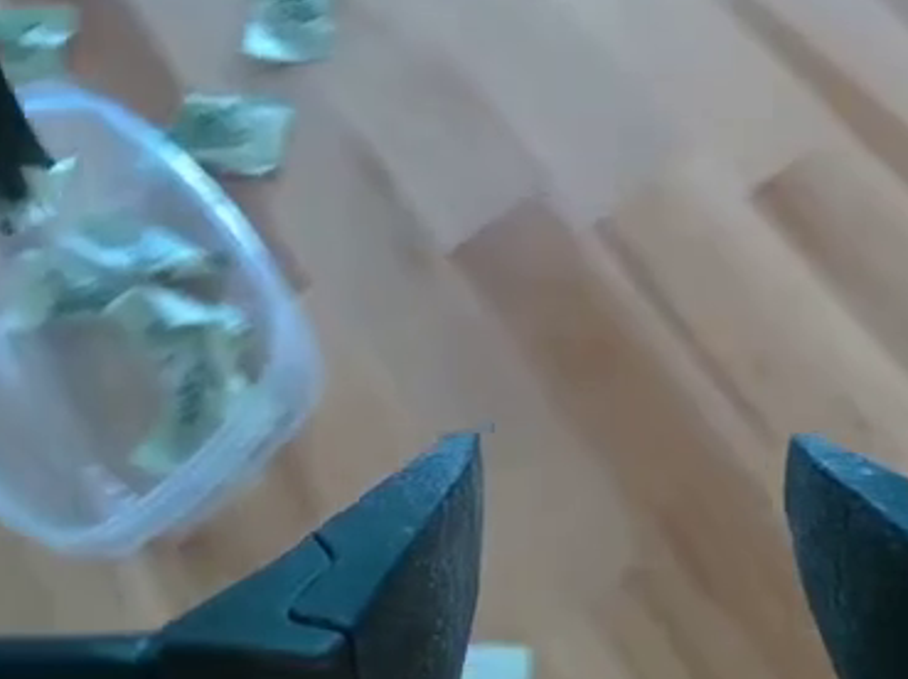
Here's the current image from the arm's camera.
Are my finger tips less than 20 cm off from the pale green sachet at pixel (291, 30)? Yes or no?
No
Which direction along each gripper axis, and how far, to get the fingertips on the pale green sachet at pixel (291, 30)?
11.6 cm left, then 5.5 cm up, then 22.6 cm forward
